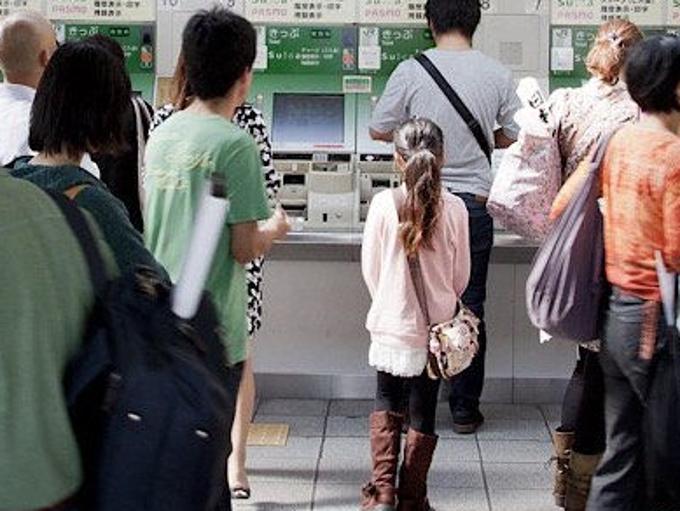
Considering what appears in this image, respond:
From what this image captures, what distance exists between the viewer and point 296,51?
20.1ft

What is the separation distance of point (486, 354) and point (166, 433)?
14.3 ft

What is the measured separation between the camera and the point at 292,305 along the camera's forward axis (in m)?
6.11

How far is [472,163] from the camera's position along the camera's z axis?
5448 mm

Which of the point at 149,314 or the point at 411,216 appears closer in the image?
the point at 149,314

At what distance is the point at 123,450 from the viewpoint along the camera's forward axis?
1857mm

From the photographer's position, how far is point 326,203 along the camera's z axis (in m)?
5.91

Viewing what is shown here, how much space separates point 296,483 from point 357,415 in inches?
39.5

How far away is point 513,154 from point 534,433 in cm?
130

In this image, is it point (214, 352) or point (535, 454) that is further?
point (535, 454)

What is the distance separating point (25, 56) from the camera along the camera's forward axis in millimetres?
3753

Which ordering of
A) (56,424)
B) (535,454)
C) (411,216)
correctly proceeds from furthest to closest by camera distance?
(535,454)
(411,216)
(56,424)

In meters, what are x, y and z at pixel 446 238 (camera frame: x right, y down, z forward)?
(0.34, -0.05, 4.48)

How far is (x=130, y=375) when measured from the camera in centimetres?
186

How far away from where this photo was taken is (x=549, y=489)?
16.2ft

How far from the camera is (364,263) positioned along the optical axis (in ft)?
15.0

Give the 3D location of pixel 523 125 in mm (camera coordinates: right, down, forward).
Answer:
(641, -455, 4888)

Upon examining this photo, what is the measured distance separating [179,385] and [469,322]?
107 inches

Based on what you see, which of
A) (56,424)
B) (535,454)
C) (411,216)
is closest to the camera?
(56,424)

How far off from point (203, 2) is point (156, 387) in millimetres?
4490

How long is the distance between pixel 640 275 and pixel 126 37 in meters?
3.38

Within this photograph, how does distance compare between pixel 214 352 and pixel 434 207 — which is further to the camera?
pixel 434 207

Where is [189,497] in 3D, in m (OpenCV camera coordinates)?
(-0.20, 0.32, 1.88)
